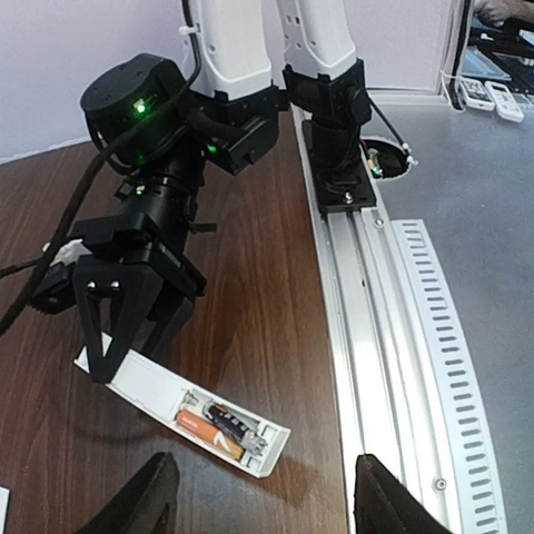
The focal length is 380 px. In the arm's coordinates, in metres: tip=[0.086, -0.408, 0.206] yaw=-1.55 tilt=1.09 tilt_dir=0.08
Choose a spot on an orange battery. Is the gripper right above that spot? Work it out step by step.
Orange battery: pixel (193, 423)
Going straight down, the gripper lands at: (293, 506)
Gap right in the picture ≈ -0.050 m
Gap up in the picture ≈ 0.040 m
Picture right, in the arm's axes = (cos(yaw), sin(yaw)) = (cos(-1.55), sin(-1.55)) = (0.021, -1.000)
Picture up, in the arm's axes = (-sin(yaw), cos(yaw)) = (1.000, 0.021)
Move = gap right × picture right + gap up × picture up = -0.050 × (0.021, -1.000) + 0.040 × (1.000, 0.021) = (0.039, 0.051) m
Goal = tip + move = (0.086, -0.408) + (0.039, 0.051) = (0.125, -0.357) m
Distance to move = √(0.039² + 0.051²) = 0.064 m
Lined up (within 0.02 m)? 0.064 ≥ 0.02, so no
